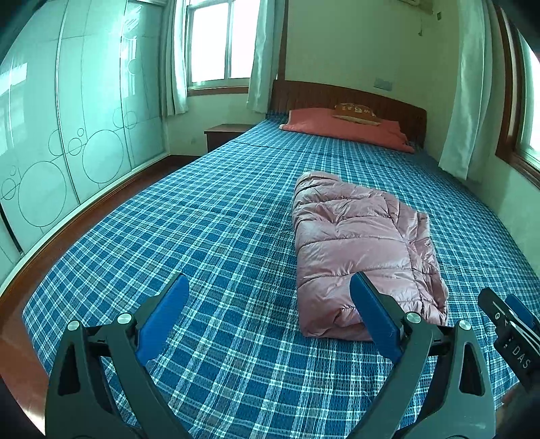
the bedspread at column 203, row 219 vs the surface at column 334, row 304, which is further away The bedspread at column 203, row 219
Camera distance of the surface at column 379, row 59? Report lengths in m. 1.16 metres
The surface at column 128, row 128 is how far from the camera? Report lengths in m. 1.48 metres
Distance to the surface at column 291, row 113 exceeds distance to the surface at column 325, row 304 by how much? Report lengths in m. 1.24 metres
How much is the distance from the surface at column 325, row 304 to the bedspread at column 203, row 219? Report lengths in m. 0.33 metres
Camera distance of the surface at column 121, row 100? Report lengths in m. 1.25 metres
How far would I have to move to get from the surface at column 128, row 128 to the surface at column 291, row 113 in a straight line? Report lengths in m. 1.50 metres
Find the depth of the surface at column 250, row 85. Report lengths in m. 1.43 metres
